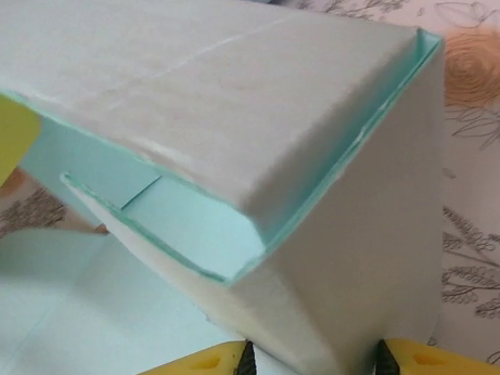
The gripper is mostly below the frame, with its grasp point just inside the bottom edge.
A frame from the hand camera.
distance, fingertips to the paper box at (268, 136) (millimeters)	57
